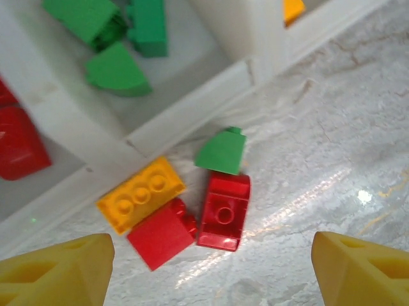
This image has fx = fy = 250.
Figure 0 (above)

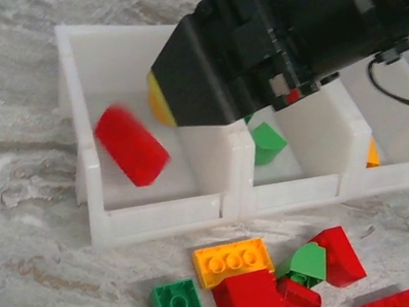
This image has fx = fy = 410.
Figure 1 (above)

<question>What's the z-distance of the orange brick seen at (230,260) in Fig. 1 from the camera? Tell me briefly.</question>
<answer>Roughly 335 millimetres from the viewpoint.</answer>
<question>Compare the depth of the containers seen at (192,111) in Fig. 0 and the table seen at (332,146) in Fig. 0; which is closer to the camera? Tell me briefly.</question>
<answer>The containers, I think.</answer>
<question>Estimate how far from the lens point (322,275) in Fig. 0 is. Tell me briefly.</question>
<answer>86 millimetres, roughly.</answer>
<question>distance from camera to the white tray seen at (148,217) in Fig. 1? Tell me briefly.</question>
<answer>Roughly 297 millimetres.</answer>
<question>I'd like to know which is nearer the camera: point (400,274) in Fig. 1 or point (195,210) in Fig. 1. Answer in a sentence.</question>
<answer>Point (195,210) in Fig. 1 is the nearer one.</answer>
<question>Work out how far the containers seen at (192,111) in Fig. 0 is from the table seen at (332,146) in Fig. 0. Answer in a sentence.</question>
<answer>It comes to 128 millimetres.</answer>
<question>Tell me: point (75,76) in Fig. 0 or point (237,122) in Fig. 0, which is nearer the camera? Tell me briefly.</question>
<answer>Point (75,76) in Fig. 0, I think.</answer>
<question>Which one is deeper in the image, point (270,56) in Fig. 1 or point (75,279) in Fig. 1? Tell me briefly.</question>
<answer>Looks like point (75,279) in Fig. 1.</answer>
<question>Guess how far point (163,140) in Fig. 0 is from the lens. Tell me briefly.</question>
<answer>Roughly 169 millimetres from the viewpoint.</answer>
